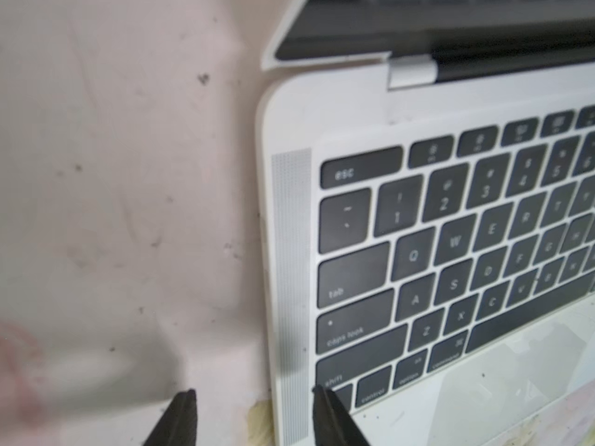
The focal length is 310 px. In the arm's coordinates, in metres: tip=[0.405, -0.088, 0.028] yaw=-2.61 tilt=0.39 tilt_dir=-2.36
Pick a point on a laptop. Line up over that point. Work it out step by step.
Laptop: at (482, 141)
Going straight down, the gripper lands at: (247, 390)
Gap right in the picture ≈ 0.071 m
Gap up in the picture ≈ 0.071 m
Picture right, in the arm's axes = (cos(yaw), sin(yaw)) = (cos(-2.61), sin(-2.61)) = (-0.862, -0.507)
Picture up, in the arm's axes = (-sin(yaw), cos(yaw)) = (0.507, -0.862)
Move = gap right * picture right + gap up * picture up = 0.071 * (-0.862, -0.507) + 0.071 * (0.507, -0.862) = (-0.025, -0.097) m
New position = tip + move = (0.405, -0.088) + (-0.025, -0.097) = (0.380, -0.185) m
Length of the move = sqrt((-0.025)^2 + (-0.097)^2) = 0.100 m
Lined up before moving (within 0.02 m)? 0.100 >= 0.02, so no
